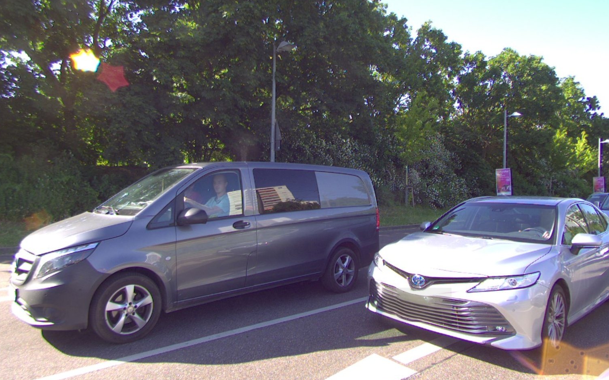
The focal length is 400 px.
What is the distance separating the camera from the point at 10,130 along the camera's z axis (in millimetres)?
13576

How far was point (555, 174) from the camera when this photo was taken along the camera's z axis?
42.7 m

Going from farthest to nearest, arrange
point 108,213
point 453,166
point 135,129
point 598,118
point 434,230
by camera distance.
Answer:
point 598,118 → point 453,166 → point 135,129 → point 434,230 → point 108,213

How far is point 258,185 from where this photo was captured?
16.4 feet

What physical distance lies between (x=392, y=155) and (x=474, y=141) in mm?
11613

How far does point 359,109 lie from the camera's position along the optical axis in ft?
55.3

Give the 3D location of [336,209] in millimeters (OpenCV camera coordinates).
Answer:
(461, 280, 5916)

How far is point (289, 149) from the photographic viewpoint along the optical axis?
1976 centimetres

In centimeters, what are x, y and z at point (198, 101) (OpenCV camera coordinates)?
(-368, -295, 1363)

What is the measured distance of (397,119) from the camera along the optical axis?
84.5 feet

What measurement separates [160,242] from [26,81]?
9.83m

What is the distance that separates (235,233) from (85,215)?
1675mm

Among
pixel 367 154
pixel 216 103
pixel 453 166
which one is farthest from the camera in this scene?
pixel 453 166

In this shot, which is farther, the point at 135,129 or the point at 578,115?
the point at 578,115

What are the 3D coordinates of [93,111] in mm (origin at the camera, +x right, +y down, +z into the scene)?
(-6213, -2216, 11441)

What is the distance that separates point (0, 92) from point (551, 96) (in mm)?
31239

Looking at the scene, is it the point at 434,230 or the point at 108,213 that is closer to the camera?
the point at 108,213

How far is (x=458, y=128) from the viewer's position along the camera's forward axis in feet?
99.5

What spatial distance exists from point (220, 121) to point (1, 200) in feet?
22.9

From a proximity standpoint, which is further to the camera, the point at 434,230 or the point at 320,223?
the point at 320,223

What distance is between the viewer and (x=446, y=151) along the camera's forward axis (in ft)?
93.5

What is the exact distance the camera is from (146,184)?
18.1 ft

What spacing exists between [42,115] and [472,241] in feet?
48.5
